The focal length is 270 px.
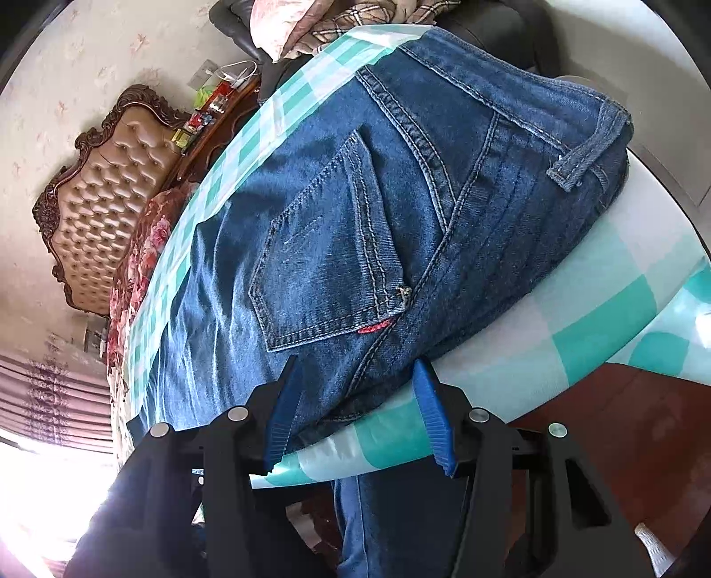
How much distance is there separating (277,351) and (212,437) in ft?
0.347

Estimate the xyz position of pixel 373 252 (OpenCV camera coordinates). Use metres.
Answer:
(0.008, -0.021, 0.135)

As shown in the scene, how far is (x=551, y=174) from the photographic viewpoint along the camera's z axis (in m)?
0.085

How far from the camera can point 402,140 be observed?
0.438 feet

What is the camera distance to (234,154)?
0.405m

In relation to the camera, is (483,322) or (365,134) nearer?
(483,322)

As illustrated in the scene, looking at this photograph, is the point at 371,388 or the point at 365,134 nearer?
the point at 371,388

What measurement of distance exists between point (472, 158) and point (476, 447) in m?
0.118

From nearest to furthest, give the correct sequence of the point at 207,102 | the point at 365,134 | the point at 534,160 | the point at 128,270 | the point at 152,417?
the point at 534,160 → the point at 365,134 → the point at 152,417 → the point at 207,102 → the point at 128,270

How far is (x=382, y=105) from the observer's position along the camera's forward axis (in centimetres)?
14.3

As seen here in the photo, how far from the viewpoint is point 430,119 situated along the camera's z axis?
0.123 metres

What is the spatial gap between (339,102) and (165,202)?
1.277 m

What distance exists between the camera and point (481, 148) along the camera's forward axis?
0.106 m

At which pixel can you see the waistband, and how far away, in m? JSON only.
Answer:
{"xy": [511, 89], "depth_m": 0.095}

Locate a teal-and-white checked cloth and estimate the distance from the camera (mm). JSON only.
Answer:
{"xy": [591, 334], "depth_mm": 81}

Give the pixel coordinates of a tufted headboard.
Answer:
[102, 187]

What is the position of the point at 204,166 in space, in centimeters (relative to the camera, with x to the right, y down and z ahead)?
(-64.9, -54.6, 93.4)

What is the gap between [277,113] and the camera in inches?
13.41

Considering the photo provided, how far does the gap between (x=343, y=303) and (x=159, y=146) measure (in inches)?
61.91

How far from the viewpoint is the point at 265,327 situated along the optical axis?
0.600 feet
